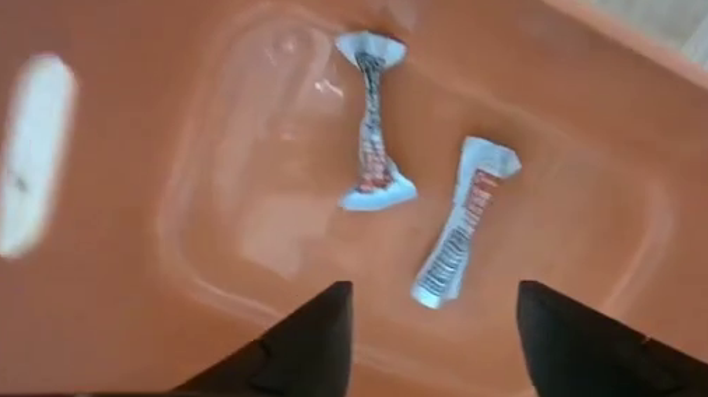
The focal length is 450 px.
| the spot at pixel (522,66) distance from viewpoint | 5.4 inches |
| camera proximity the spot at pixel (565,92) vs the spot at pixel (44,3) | the spot at pixel (44,3) |
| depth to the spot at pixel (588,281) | 6.7 inches |
